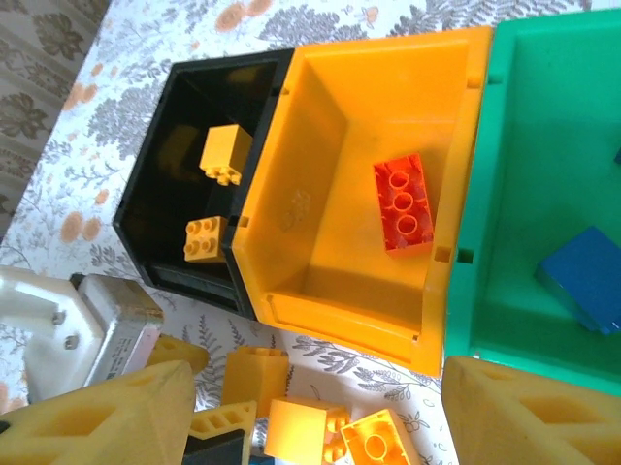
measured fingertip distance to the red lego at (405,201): 17 cm
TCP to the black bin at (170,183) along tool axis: 23 cm
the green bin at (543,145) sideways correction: right by 14 cm
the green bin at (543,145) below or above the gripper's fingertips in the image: above
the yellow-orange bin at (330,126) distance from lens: 28 cm
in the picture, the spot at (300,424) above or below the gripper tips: below
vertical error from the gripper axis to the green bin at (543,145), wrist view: up by 2 cm
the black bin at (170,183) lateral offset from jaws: left by 12 cm
